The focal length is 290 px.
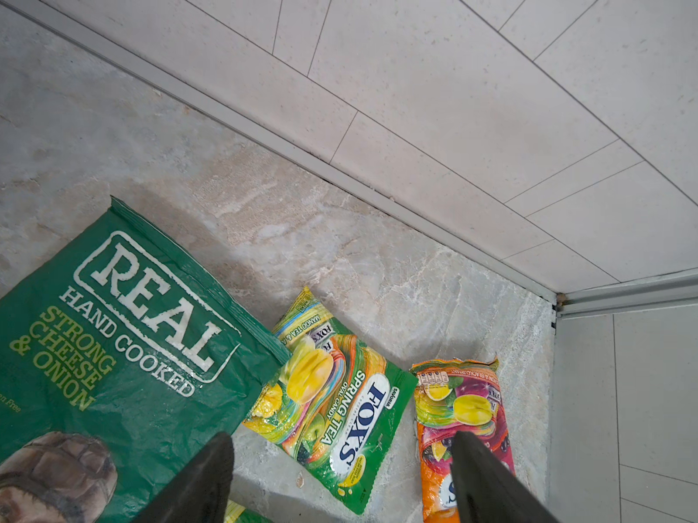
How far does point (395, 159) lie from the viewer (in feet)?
1.129

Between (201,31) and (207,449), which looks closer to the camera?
(207,449)

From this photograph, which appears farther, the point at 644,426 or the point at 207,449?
the point at 644,426

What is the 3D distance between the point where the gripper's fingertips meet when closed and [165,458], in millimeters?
213

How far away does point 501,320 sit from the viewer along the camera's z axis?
0.423 meters

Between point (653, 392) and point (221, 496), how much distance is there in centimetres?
52.8

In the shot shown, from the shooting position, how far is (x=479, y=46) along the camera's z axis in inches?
9.10

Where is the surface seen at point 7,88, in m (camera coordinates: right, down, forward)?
(-0.305, -0.145, 0.265)

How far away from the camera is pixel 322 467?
0.264 meters

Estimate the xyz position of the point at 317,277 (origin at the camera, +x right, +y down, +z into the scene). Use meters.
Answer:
(-0.036, 0.018, 0.333)

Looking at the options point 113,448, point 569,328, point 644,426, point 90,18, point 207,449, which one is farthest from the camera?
point 569,328

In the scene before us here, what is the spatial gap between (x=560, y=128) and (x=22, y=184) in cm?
47.5

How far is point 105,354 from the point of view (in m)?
0.221

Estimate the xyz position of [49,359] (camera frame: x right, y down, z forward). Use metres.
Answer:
(-0.229, 0.070, 0.217)

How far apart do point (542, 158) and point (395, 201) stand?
0.547 ft

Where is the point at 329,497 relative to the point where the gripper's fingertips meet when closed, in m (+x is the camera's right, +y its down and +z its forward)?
(-0.018, 0.163, 0.188)

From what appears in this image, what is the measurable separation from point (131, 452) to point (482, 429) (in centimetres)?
33.5

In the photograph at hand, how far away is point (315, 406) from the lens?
26.8 cm

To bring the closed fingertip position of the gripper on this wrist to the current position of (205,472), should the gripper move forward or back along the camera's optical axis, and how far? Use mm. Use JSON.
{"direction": "back", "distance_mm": 19}

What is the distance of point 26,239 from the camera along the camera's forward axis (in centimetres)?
24.4

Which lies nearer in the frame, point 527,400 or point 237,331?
point 237,331

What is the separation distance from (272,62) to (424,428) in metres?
0.379

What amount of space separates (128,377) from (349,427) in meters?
0.194

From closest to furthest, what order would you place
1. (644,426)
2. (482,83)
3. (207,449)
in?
(207,449) → (482,83) → (644,426)

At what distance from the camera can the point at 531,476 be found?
372mm

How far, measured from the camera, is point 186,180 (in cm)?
30.4

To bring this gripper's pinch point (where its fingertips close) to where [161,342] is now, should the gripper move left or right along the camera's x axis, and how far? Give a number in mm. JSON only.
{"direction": "left", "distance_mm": 150}
